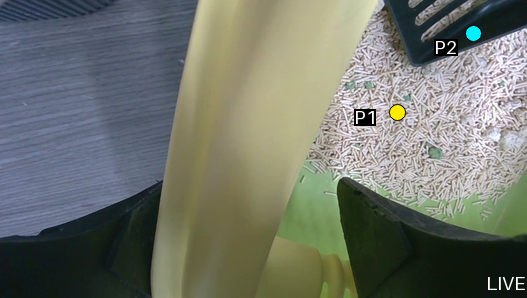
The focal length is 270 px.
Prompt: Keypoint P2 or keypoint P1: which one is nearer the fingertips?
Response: keypoint P1

